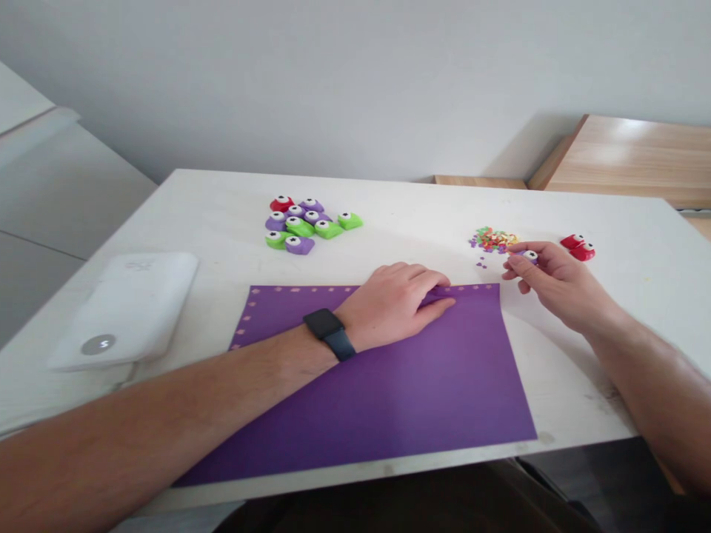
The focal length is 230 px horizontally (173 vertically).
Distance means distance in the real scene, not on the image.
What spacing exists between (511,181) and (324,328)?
3.451 feet

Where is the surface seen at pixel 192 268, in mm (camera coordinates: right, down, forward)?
(-180, 2, 344)

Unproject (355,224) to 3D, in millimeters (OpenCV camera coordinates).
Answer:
(2, -83, 359)

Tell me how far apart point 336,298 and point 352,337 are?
8.4cm

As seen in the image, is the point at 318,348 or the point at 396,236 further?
the point at 396,236

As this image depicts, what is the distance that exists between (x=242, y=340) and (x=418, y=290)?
0.638 feet

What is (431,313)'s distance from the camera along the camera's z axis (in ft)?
0.81

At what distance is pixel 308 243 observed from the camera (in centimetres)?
34.1

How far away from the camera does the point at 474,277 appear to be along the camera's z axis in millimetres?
292

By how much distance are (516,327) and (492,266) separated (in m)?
0.12

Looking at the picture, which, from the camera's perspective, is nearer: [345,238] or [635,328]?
[635,328]

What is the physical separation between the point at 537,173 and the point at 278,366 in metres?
1.07

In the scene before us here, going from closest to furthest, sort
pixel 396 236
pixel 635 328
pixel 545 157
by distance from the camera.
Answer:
pixel 635 328, pixel 396 236, pixel 545 157

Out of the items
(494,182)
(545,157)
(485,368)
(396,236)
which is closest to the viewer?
(485,368)

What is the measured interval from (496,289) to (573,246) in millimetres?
195

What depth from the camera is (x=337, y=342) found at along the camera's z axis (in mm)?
219

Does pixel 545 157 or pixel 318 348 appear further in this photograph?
pixel 545 157

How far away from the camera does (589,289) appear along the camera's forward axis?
162mm

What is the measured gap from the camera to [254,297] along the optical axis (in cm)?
31.5

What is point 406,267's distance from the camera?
0.26 metres

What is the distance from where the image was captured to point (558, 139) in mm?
607

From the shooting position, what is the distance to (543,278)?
19.1 centimetres

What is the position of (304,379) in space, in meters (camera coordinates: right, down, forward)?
(-0.040, 0.125, 0.220)
